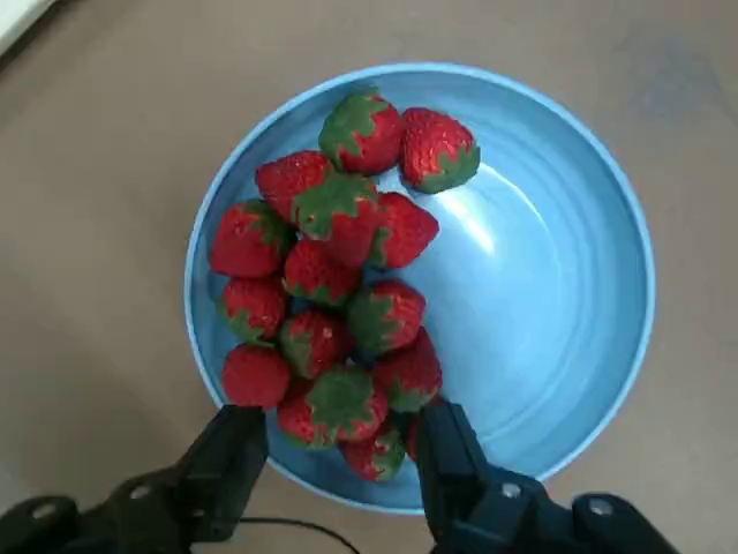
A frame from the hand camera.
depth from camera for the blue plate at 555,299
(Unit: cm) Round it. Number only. 21
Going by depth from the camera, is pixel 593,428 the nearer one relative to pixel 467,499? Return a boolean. False
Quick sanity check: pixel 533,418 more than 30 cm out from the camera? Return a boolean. False
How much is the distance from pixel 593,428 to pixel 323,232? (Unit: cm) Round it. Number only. 15
